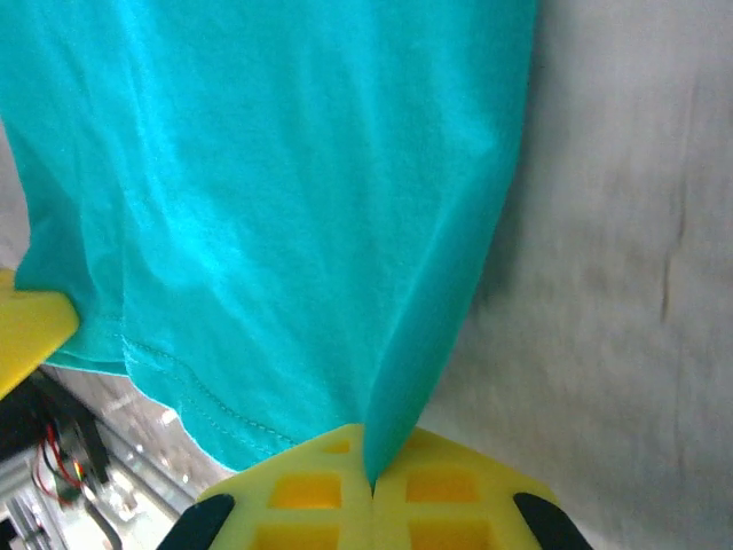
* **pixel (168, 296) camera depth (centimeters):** 13.7
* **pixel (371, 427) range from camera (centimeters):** 7.8
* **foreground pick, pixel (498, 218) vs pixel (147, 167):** pixel (498, 218)
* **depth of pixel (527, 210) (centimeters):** 6.9
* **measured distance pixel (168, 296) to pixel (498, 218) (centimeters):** 10.5
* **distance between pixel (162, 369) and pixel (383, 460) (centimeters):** 10.3
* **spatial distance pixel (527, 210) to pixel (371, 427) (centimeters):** 4.5
